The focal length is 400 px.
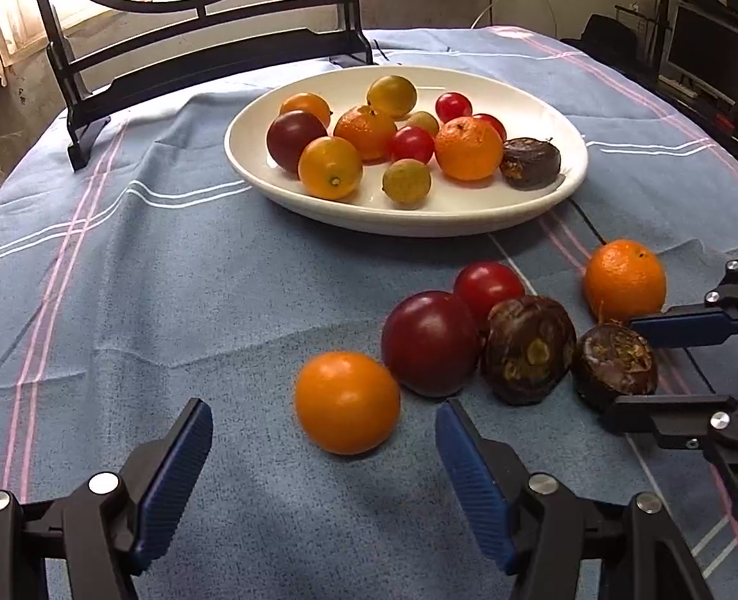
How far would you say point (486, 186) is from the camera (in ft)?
0.782

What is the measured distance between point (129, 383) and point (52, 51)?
39.7cm

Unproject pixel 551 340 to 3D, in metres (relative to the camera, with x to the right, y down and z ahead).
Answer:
(0.069, 0.015, 0.136)

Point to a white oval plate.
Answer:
(554, 192)

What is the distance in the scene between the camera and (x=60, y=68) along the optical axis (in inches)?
10.75

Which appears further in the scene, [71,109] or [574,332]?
[71,109]

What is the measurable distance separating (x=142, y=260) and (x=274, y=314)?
0.091m

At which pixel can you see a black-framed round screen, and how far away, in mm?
(201,70), 366 mm

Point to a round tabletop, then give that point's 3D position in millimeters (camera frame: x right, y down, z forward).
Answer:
(137, 282), at (-123, -10, 184)

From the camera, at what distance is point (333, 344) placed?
0.549 feet

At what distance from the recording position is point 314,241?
21.1cm

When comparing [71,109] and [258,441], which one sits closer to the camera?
[258,441]

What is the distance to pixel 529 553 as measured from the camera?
0.060 meters

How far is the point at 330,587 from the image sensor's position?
100mm

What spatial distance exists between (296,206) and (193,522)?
0.487 ft

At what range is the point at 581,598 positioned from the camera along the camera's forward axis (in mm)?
91

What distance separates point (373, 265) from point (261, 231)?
6.9cm

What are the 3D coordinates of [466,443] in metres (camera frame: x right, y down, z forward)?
(0.025, 0.036, 0.093)

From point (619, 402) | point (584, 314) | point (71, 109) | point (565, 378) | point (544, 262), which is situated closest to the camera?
point (619, 402)

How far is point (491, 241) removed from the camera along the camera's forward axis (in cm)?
21.5
